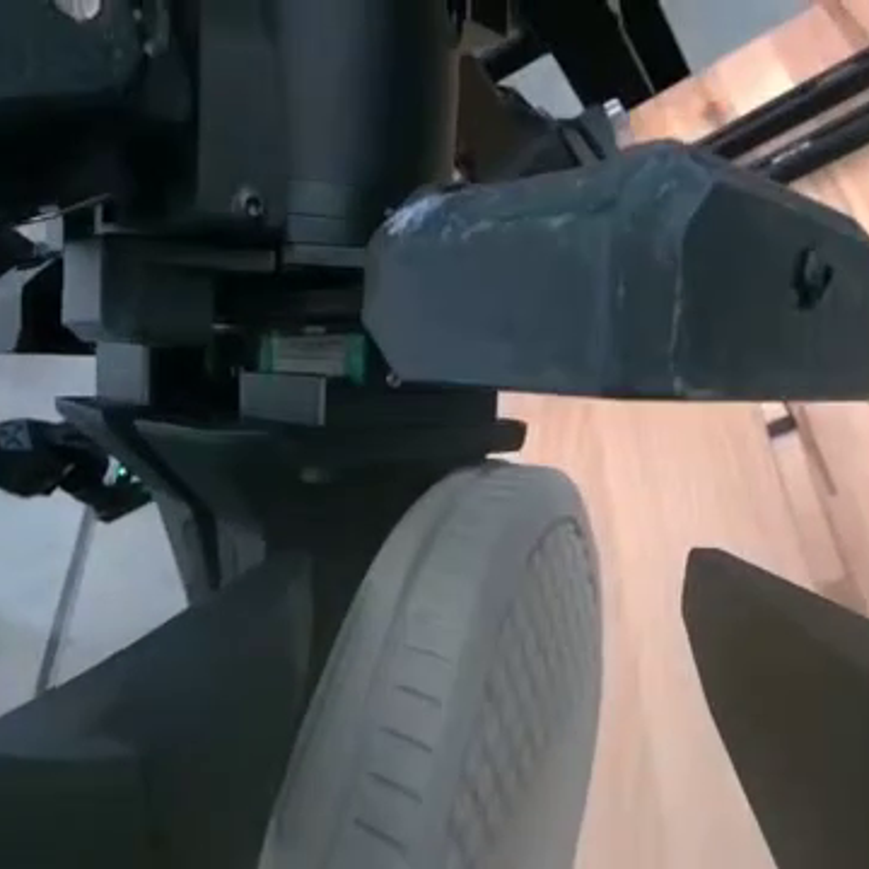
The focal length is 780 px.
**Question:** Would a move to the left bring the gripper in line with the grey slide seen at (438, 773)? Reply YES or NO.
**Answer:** YES

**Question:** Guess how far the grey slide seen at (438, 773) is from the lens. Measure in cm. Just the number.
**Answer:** 9.0

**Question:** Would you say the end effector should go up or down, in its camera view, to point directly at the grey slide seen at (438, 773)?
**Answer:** down

